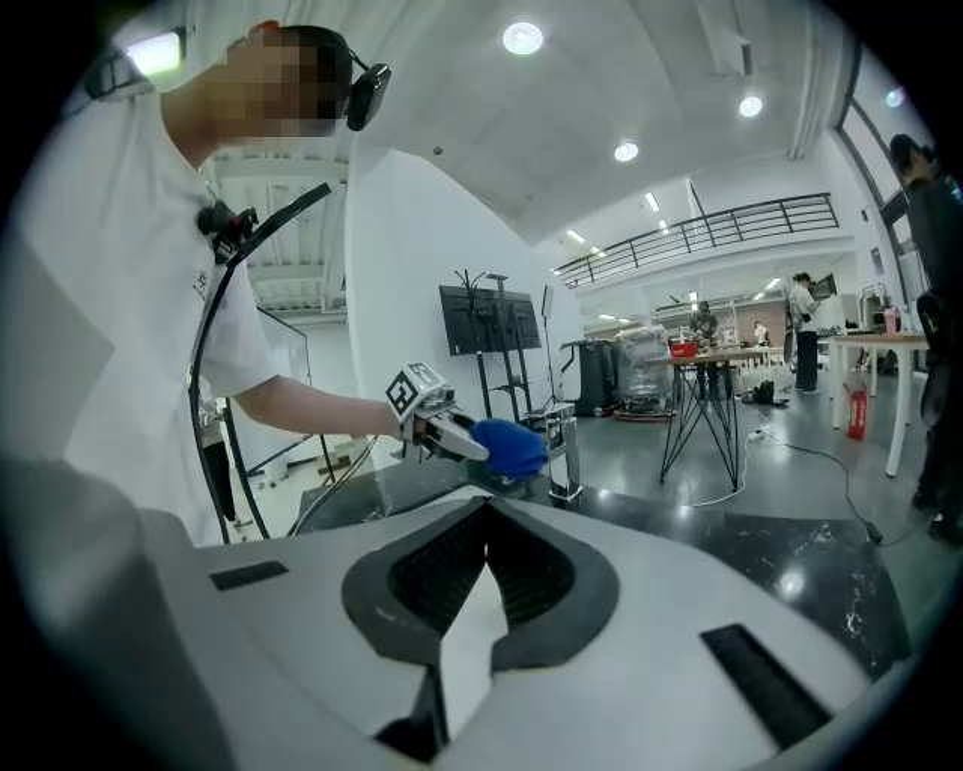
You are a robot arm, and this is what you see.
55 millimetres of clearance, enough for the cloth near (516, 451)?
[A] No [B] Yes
[A]

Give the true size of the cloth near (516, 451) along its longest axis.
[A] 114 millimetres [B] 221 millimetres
[A]

